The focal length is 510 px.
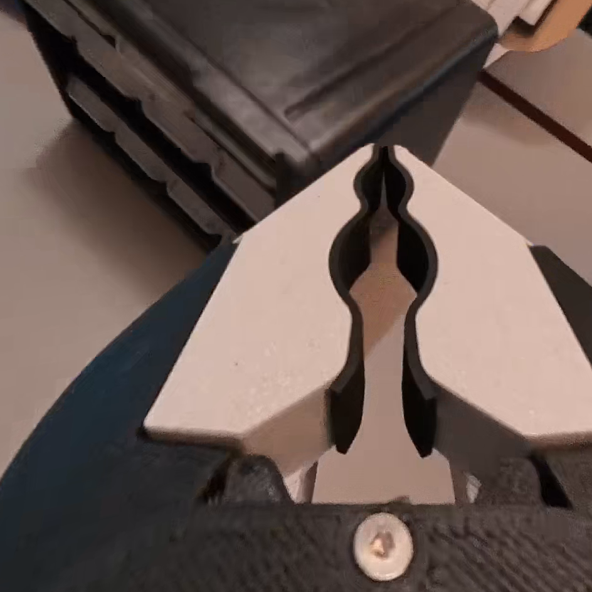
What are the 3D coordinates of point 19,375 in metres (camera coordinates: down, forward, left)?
(0.044, 0.387, 0.177)

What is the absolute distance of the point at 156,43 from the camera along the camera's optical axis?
0.22 m

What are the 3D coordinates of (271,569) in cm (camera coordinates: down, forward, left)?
(2.5, 5.5, 0.1)

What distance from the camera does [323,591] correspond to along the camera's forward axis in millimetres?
53

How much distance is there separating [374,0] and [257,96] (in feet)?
0.31

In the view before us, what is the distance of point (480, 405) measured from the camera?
6.8 centimetres

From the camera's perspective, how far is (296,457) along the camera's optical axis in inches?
3.13

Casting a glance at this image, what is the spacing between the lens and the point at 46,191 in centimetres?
43.2

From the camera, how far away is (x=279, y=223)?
0.332ft

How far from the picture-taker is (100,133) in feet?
1.41

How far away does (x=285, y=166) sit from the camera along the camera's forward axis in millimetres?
207

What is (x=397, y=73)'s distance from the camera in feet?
0.74

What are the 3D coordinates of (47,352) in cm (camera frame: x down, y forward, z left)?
(3.0, 39.3, 16.4)
